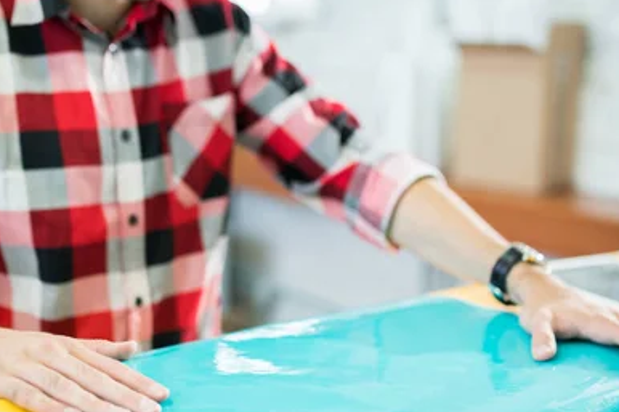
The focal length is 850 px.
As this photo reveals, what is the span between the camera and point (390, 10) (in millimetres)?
2836

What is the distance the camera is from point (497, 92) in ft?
7.39

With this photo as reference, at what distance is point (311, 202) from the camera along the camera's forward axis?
1462mm

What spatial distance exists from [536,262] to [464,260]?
12cm

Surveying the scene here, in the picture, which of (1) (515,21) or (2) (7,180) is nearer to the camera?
(2) (7,180)

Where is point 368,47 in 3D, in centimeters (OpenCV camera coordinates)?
(20, -54, 295)

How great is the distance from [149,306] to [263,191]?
172 cm

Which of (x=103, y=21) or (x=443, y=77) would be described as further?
(x=443, y=77)

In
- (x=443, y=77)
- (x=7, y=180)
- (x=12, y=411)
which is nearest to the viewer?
(x=12, y=411)

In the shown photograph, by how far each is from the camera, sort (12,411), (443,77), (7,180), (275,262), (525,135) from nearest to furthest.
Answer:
(12,411) < (7,180) < (525,135) < (443,77) < (275,262)

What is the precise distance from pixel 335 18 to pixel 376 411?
96.2 inches

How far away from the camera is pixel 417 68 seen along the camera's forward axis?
2643 millimetres

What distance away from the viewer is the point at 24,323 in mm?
1240

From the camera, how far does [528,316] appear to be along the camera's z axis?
1013 millimetres

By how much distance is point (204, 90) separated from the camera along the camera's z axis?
1.37 m

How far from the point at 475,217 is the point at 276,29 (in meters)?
2.24

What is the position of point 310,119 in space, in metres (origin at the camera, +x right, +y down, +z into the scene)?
(0.00, -0.14, 1.39)

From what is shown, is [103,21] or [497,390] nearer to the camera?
[497,390]

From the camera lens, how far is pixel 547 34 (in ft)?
7.25

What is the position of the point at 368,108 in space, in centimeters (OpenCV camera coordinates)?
(20, -34, 300)

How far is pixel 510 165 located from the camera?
2.29m

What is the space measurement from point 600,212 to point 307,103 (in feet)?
3.21

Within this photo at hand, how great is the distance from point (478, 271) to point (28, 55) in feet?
2.31
